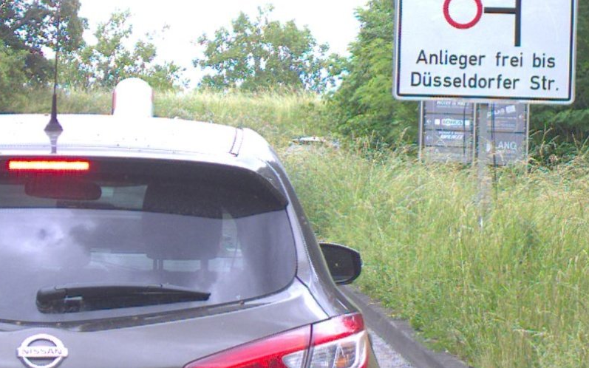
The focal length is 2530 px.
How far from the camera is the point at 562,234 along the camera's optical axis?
1573cm

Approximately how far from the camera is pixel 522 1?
22.3 meters

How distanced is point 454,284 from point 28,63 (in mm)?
59178

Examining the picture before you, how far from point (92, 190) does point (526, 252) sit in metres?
10.4

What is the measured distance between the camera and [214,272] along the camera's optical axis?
5.99m

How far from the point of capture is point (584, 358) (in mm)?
11791

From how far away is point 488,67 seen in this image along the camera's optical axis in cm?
2227

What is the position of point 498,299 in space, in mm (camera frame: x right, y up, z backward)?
(1179, -663, -14733)

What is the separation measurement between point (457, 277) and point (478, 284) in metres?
1.32

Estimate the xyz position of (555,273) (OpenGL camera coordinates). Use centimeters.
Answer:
(137, -47, -1342)

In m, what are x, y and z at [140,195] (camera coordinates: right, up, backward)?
(-0.38, -0.03, -6.24)

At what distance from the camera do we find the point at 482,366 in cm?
1460

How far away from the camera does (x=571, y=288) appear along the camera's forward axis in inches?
523

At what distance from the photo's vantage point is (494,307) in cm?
1471

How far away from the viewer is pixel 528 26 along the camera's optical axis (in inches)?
877

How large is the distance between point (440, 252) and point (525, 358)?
3610 millimetres
